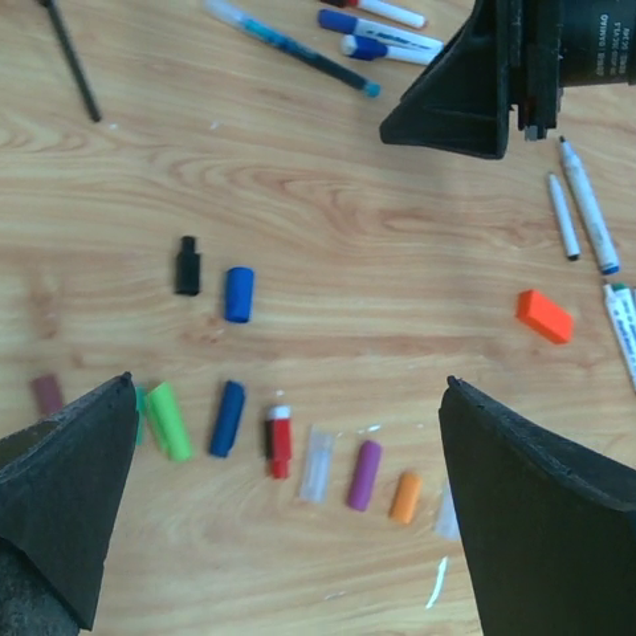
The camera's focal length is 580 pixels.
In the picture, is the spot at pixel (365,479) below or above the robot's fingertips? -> below
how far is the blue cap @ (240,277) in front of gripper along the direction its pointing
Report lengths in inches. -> 6 in
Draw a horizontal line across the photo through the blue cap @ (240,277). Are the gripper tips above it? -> no
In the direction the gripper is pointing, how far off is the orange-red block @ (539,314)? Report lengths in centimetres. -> 21 cm
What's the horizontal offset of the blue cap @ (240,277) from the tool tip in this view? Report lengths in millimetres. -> left 31 mm
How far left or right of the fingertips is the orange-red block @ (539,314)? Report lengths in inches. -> right 8 in
